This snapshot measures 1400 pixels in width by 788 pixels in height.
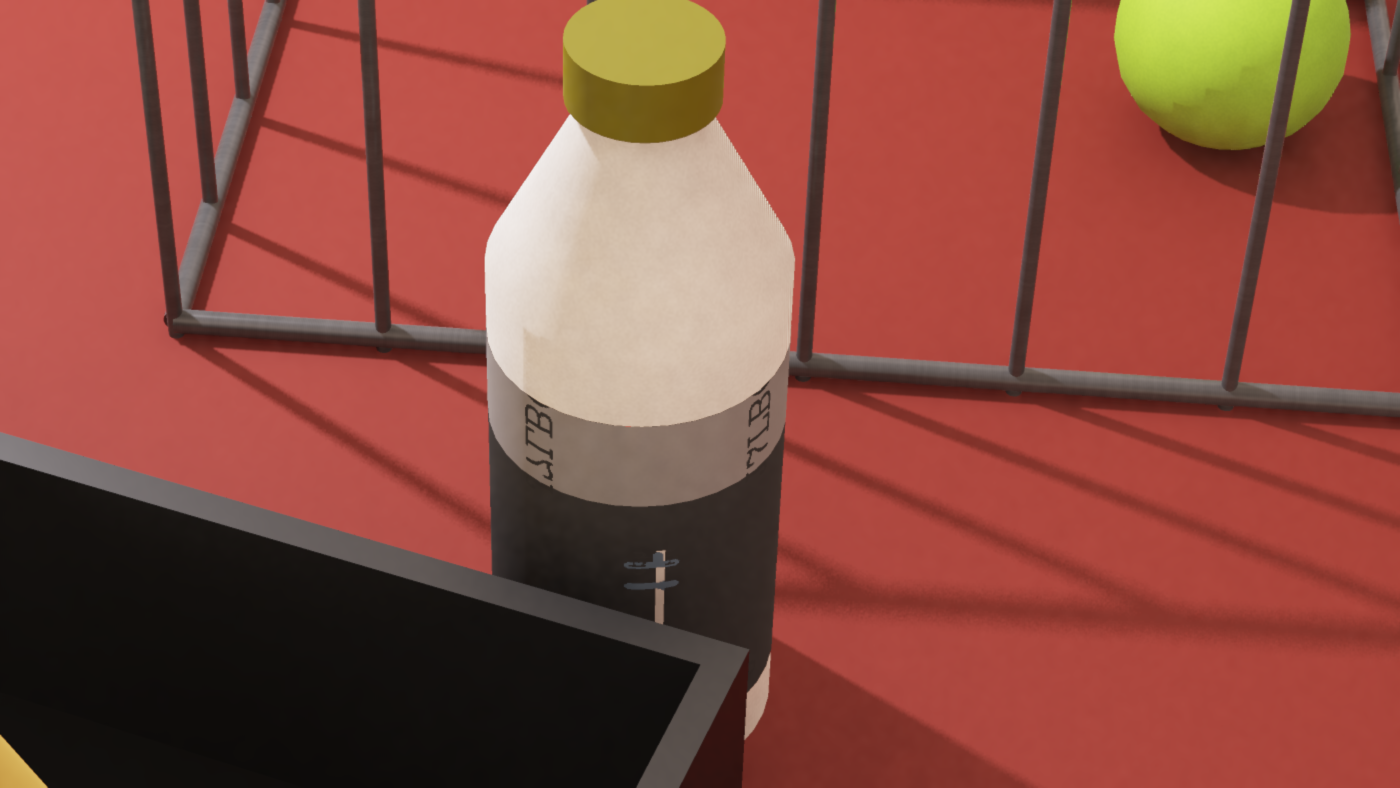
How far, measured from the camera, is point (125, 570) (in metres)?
0.63

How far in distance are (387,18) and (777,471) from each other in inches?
11.49

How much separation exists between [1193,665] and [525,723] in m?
0.17

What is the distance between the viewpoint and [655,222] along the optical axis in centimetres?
57.4

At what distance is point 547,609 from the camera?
592mm

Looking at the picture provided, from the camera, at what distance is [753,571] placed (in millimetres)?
635

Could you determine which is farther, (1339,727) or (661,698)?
(1339,727)

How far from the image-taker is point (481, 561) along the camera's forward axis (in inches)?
27.88

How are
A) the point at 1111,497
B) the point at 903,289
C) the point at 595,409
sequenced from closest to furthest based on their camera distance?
the point at 595,409, the point at 1111,497, the point at 903,289

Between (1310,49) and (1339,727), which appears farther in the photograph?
(1310,49)

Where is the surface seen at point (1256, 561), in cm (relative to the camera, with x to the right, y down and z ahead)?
(12.9, 3.9, 71.5)

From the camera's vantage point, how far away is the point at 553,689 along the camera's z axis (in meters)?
0.60

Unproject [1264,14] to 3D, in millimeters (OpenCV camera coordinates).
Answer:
(146, -98, 796)

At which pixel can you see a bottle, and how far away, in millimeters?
(642, 344), 579 millimeters

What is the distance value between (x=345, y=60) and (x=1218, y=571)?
0.29m

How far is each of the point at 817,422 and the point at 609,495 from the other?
0.15 metres

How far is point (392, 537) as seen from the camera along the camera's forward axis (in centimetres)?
71.3

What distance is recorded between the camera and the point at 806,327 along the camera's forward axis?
2.451 feet
